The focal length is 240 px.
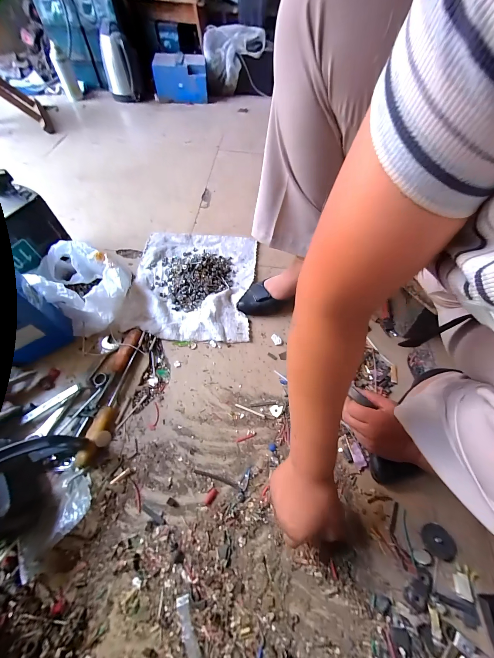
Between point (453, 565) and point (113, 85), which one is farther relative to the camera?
point (113, 85)

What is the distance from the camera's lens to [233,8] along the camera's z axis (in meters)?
1.14

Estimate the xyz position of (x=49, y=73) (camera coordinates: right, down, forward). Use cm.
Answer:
(-90.7, -117.5, 112.0)

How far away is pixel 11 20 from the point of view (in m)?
1.10

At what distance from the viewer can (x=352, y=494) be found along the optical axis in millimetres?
394

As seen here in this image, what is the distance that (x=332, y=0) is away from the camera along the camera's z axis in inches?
9.03

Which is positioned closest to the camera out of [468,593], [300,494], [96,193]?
[300,494]

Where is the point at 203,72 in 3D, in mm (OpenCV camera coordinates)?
(-192, -1132, 1073)

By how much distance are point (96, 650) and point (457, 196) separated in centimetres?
58.9

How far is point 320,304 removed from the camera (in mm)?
224

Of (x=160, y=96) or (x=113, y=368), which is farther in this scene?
(x=160, y=96)

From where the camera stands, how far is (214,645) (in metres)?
0.30

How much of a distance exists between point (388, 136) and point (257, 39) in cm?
152.6

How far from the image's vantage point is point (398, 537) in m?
0.37

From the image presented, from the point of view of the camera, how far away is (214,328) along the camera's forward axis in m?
0.53

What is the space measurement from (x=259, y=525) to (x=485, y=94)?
48.0 cm

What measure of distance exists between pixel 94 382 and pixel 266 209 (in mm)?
458

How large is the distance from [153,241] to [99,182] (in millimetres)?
363

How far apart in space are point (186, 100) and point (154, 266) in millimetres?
1067

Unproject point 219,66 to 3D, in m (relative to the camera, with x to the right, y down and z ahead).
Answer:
(-0.126, -1.188, 1.103)

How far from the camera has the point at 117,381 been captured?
0.48 meters

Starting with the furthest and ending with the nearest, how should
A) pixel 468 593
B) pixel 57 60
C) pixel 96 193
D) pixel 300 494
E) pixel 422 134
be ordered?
pixel 57 60
pixel 96 193
pixel 468 593
pixel 300 494
pixel 422 134

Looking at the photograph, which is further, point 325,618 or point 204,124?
point 204,124
